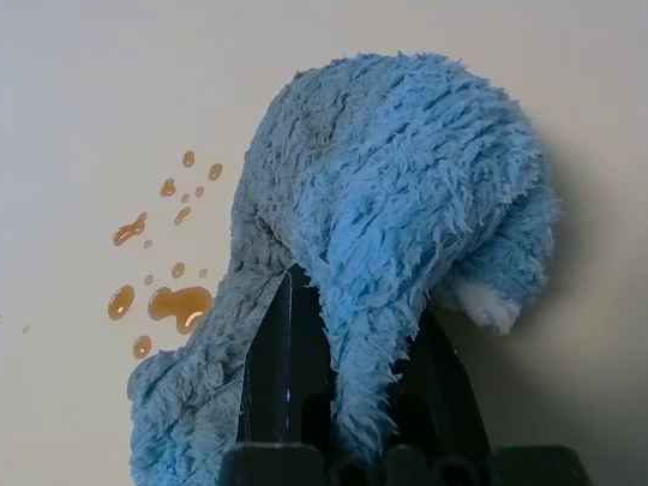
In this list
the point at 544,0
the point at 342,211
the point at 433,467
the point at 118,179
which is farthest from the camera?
the point at 118,179

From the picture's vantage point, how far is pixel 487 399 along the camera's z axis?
0.393ft

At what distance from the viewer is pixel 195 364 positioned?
4.16 inches

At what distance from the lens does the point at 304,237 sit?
9.5cm

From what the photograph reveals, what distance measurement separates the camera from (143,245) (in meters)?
0.20

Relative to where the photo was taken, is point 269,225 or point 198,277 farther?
point 198,277

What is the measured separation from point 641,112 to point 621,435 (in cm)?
8.5

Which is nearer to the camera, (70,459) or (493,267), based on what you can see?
(493,267)

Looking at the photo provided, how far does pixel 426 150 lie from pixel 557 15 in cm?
10.7

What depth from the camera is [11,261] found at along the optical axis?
240mm

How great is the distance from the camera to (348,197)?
3.48 inches

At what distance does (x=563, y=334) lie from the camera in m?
0.12

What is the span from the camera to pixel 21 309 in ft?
0.72

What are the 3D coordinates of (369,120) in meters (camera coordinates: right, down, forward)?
(0.009, -0.025, 0.098)

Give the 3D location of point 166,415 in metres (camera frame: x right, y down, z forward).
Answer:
(-0.034, 0.038, 0.101)

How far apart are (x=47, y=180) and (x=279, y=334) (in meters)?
0.23

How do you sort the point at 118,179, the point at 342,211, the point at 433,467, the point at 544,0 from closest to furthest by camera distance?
the point at 433,467 → the point at 342,211 → the point at 544,0 → the point at 118,179

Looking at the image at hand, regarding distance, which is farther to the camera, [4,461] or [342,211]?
[4,461]

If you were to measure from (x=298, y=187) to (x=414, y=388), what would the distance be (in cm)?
5.0

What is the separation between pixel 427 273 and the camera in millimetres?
84

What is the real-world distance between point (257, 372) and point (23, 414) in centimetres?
16.1

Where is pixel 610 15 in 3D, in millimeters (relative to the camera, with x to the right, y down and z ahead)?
(89, -71, 149)

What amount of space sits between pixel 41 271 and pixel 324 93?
0.18 meters
